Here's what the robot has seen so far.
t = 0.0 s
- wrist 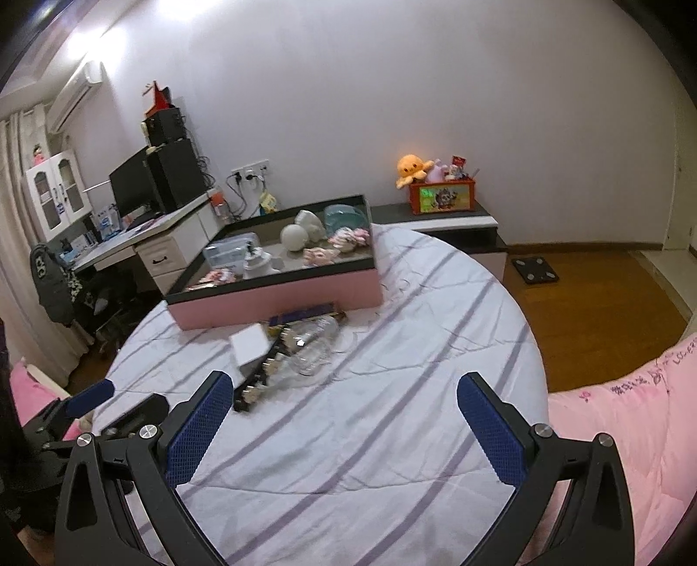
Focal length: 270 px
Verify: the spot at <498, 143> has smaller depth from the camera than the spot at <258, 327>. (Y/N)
N
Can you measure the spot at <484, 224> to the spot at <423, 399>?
~1.118 m
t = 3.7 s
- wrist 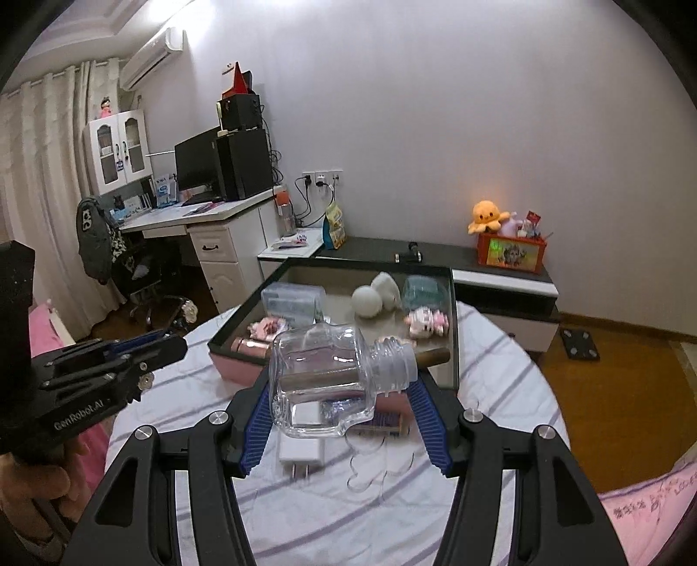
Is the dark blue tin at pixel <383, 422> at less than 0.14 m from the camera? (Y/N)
N
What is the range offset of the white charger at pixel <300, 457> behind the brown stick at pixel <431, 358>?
~0.105 m
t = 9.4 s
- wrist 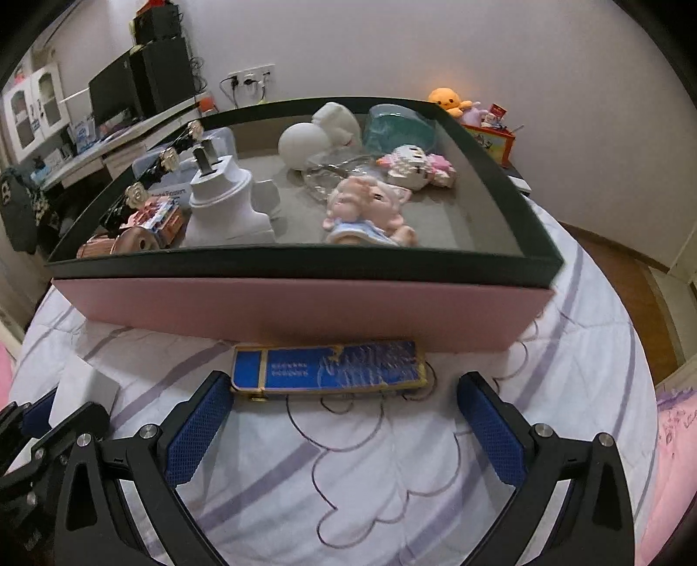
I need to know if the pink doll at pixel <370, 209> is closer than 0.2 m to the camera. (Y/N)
Y
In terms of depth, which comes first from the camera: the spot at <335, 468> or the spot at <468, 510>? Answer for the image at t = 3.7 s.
the spot at <468, 510>
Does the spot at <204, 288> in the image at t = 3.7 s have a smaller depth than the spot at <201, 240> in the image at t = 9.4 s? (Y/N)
N
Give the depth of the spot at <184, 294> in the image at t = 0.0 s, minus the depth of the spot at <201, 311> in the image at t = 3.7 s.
-1.436 m
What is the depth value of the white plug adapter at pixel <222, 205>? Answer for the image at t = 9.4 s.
~0.118 m
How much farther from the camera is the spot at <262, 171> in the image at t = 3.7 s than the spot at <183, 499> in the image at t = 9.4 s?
1.252 m
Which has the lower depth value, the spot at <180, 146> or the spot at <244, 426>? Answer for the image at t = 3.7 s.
the spot at <244, 426>
